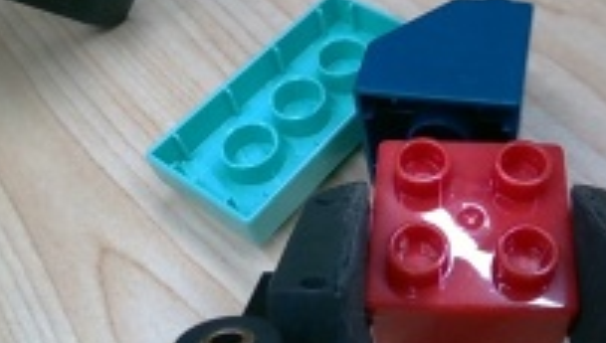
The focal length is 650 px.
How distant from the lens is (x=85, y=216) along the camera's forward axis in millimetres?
160

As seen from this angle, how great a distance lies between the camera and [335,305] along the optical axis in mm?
74

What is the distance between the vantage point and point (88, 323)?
0.465 feet

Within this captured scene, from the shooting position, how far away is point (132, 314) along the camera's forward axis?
14.1 cm

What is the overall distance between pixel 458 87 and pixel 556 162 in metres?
0.020

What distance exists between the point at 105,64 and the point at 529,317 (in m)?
0.142

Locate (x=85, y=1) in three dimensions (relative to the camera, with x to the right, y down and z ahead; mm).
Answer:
(-56, -45, 188)

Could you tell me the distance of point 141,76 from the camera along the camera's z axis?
0.609 feet

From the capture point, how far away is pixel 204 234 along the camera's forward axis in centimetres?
15.0

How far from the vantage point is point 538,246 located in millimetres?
89

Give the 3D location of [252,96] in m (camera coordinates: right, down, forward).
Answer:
(-0.011, -0.017, 0.160)

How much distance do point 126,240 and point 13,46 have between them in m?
0.083

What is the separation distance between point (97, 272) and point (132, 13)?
86 mm

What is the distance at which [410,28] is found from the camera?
131 mm

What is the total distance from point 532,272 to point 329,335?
0.031 metres

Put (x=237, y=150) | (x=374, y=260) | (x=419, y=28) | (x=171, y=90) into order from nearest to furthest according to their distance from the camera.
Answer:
(x=374, y=260), (x=419, y=28), (x=237, y=150), (x=171, y=90)

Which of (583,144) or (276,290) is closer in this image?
(276,290)

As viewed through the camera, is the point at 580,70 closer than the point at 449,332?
No

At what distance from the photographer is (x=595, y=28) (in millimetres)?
164

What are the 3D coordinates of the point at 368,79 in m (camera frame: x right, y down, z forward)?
(0.012, -0.016, 0.115)

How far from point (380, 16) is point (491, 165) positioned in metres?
0.070

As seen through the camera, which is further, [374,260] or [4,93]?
[4,93]

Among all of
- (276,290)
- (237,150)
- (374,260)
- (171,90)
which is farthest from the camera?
(171,90)
